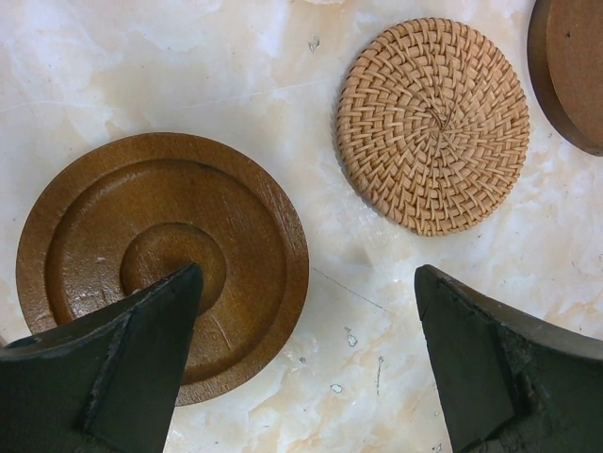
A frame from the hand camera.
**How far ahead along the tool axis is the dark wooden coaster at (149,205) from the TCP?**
1.7 cm.

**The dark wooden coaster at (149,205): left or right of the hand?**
Left.

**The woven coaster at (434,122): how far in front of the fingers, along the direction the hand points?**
6.5 cm.

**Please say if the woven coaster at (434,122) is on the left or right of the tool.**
Right.

